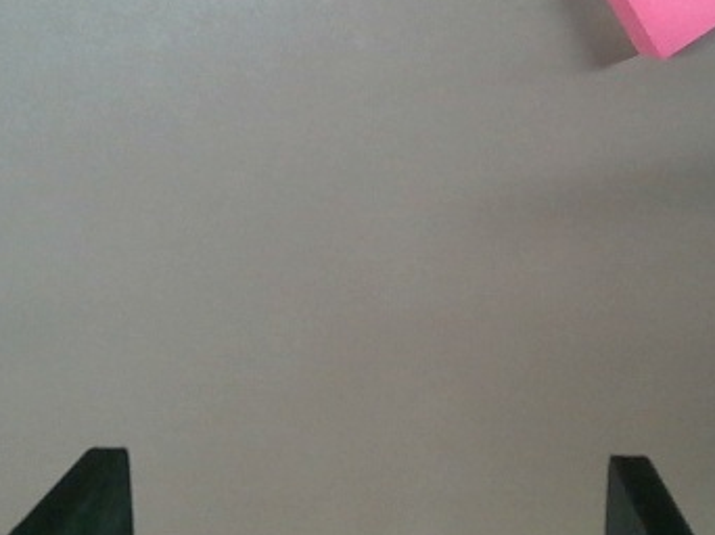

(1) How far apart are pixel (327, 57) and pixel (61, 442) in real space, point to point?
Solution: Estimated: 38.5 cm.
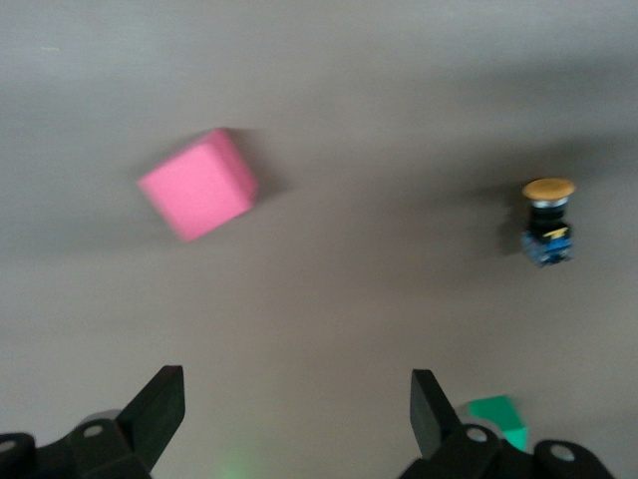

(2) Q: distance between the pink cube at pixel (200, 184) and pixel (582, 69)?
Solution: About 32.8 cm, straight-line.
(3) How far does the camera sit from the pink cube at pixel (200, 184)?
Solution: I'd estimate 28.7 cm.
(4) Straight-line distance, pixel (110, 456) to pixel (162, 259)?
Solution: roughly 31.1 cm
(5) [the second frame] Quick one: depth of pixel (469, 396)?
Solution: That's 49.4 cm.
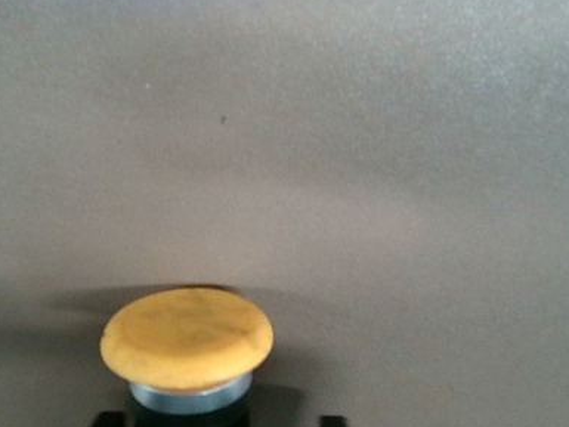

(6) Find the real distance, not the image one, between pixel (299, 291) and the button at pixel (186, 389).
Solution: Roughly 4.1 cm in a straight line.
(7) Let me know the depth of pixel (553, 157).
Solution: The camera is 14.4 cm from pixel (553, 157).
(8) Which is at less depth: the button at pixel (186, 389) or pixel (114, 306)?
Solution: The button at pixel (186, 389) is the nearer one.
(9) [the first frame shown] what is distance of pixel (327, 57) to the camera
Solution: It's roughly 57.3 cm from the lens.
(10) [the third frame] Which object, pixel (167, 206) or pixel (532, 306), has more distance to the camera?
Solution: Pixel (532, 306) is farther.
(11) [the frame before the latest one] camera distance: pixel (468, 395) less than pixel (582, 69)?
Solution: no
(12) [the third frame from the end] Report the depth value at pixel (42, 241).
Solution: About 64.0 cm.
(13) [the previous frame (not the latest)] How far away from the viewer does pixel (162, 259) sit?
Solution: I'd say 38.0 cm.
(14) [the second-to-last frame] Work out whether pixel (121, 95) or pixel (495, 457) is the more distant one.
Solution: Pixel (121, 95), by depth.
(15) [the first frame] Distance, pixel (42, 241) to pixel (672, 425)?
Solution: approx 51.2 cm
